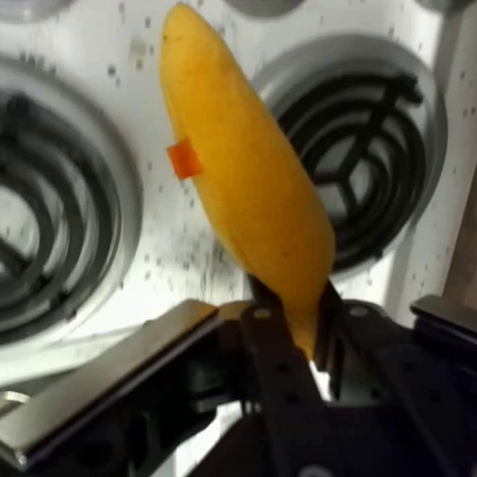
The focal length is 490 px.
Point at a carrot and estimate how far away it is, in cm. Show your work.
Position in the image: (249, 165)
Edge pixels: (203, 209), (294, 150)
Apparent span = sqrt((294 - 203)^2 + (209 - 150)^2) = 108 px
True span: about 3.3 cm
Depth = focal length * true span / apparent span = 490 * 3.3 / 108 = 15.0 cm
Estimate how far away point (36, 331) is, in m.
0.23
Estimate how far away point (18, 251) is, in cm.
21.1
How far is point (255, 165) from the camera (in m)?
0.14
